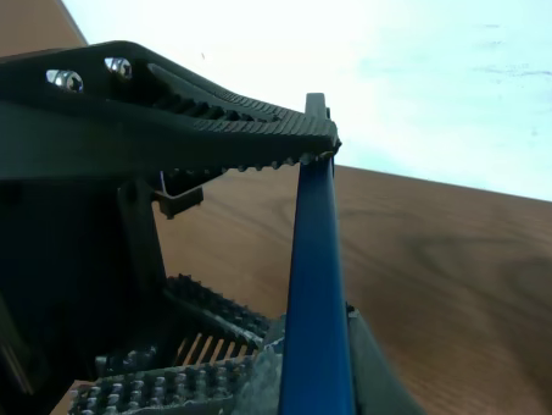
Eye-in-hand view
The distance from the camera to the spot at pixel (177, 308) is 0.158 m.
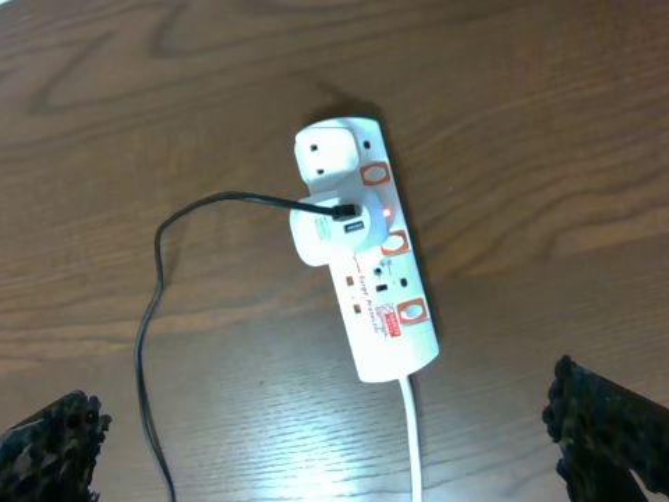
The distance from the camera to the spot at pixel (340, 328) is 0.383 m.
